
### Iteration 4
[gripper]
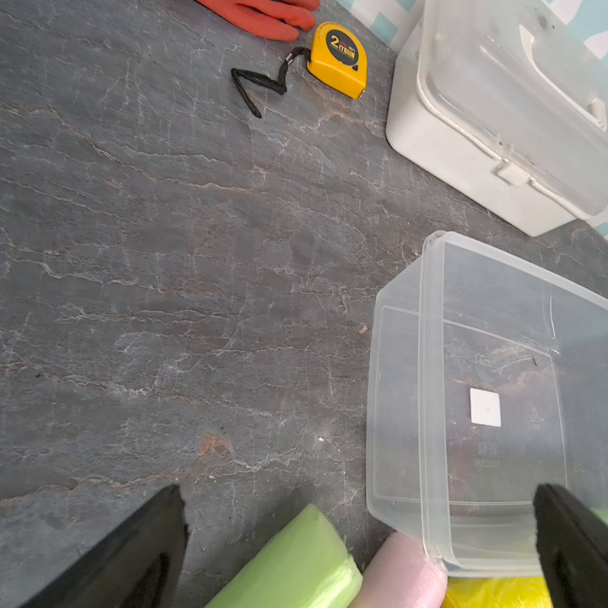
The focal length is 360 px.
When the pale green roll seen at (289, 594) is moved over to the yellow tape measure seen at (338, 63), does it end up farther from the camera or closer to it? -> Farther.

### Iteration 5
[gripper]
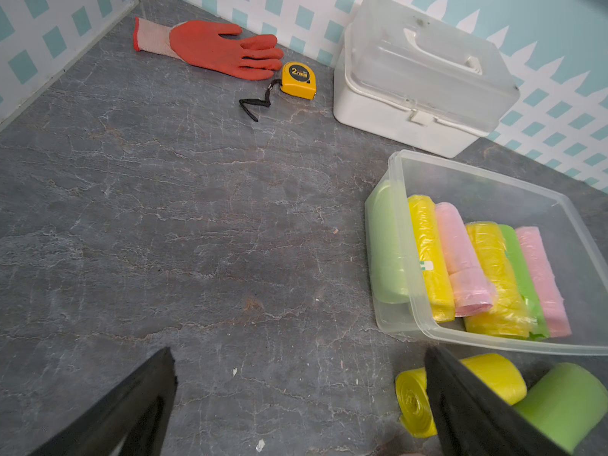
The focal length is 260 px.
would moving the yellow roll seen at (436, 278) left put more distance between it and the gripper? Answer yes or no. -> No.
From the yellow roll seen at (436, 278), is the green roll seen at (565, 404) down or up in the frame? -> Down.
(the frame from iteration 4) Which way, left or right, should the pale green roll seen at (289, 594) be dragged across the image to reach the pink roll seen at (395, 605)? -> Right.
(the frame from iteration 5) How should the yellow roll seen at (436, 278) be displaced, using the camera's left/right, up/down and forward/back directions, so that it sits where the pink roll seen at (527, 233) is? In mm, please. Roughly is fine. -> 183 mm to the right, 44 mm up, 86 mm forward.
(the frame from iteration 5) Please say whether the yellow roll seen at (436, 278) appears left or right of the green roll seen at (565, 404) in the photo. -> Left.
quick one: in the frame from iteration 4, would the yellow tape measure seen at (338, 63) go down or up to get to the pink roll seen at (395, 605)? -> Down.
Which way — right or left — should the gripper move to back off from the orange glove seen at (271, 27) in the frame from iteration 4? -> Right.
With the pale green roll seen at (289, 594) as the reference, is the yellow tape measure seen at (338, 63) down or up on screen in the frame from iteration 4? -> Up.
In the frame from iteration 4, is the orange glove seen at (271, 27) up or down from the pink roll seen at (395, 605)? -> Up.
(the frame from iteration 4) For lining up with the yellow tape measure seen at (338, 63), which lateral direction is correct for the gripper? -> Left.
